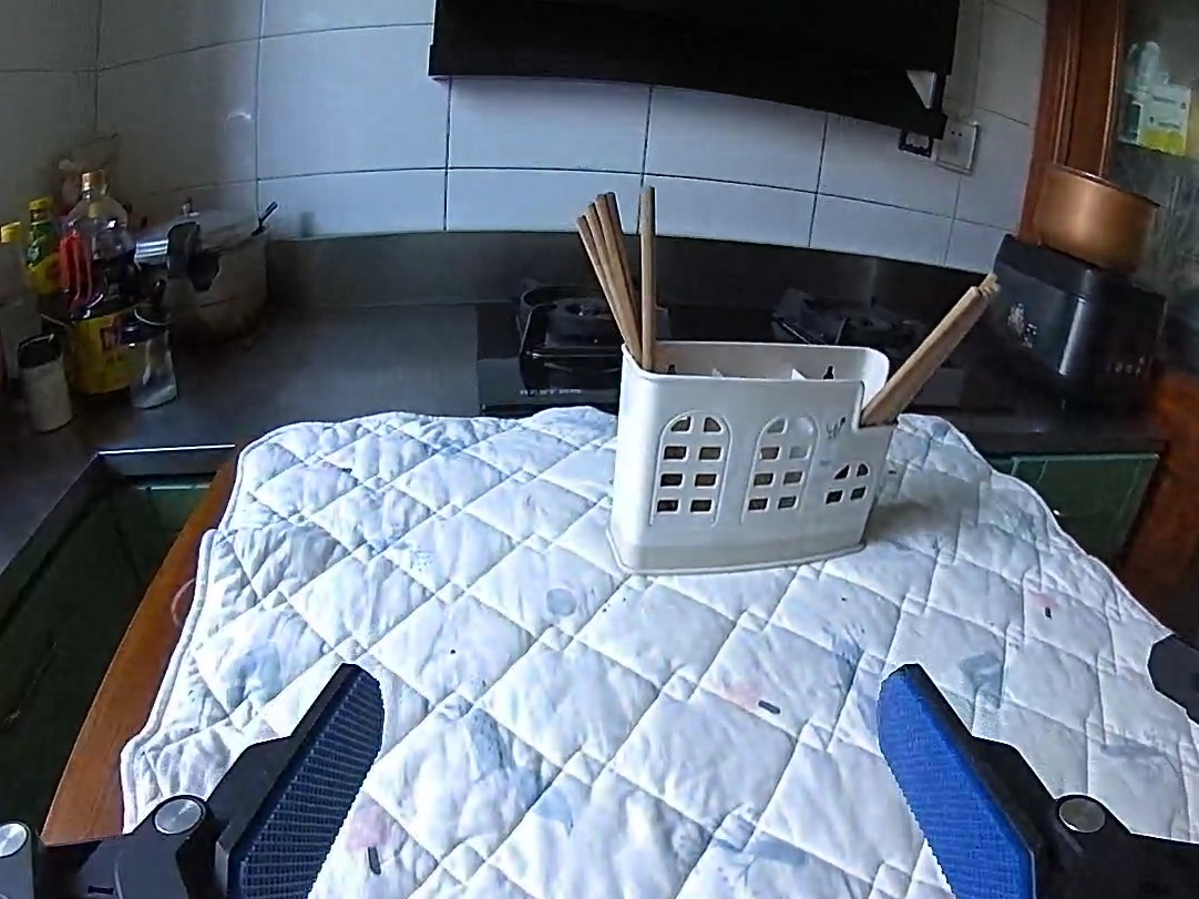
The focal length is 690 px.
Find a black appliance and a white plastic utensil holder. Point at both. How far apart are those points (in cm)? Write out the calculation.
Black appliance: at (1077, 335), depth ≈ 88.7 cm
White plastic utensil holder: at (750, 473), depth ≈ 43.6 cm
Difference in the image plane ≈ 66.6 cm
Depth difference = 88.7 - 43.6 = 45.1 cm
Straight-line distance = √(difference in the image plane² + depth difference²) = √(66.6² + 45.1²) = 80.4 cm
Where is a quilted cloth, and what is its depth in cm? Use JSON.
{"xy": [623, 767], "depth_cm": 31.9}
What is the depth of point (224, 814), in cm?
6.8
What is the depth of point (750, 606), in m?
0.439
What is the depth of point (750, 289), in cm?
119.0
